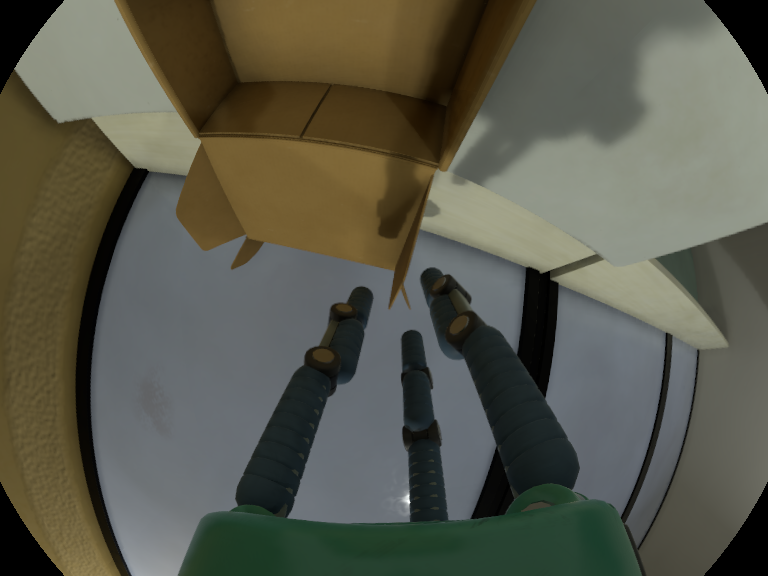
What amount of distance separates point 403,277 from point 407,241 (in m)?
0.038

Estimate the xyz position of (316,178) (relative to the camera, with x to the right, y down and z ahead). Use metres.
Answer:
(-0.044, -0.071, 0.154)

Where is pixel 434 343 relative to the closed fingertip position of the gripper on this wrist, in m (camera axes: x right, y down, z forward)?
(0.063, 0.065, 0.207)

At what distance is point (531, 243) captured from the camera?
0.345 m

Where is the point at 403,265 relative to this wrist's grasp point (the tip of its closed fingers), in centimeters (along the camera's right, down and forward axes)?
(0.2, -3.2, 1.1)

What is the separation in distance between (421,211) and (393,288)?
81 millimetres

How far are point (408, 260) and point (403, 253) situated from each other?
4.1cm

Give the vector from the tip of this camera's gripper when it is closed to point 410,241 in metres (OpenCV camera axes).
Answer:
(0.006, -0.048, 0.002)

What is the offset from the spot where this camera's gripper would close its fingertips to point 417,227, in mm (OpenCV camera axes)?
(8, -52, -17)

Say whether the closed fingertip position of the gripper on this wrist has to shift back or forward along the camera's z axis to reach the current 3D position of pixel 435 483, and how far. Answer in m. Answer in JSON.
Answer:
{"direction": "back", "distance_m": 0.080}

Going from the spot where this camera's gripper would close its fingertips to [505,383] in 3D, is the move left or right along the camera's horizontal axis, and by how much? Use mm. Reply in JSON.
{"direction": "right", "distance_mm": 19}

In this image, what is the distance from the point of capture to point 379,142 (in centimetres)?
12.8

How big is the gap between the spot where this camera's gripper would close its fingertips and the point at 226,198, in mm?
173

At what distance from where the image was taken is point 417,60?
0.110m

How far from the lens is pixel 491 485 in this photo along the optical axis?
34.0cm

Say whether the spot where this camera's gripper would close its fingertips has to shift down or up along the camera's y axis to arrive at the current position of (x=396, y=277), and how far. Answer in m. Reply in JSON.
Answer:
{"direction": "up", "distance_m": 0.025}

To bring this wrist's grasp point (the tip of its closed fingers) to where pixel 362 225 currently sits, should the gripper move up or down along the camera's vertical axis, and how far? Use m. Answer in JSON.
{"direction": "up", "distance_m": 0.065}

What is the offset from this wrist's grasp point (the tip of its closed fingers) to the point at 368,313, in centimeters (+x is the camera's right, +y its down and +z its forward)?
(-2.1, -0.2, -1.6)

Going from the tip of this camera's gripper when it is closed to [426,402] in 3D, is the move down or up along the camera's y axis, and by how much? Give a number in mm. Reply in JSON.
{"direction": "down", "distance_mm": 41}

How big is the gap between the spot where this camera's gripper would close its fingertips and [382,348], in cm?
20.2
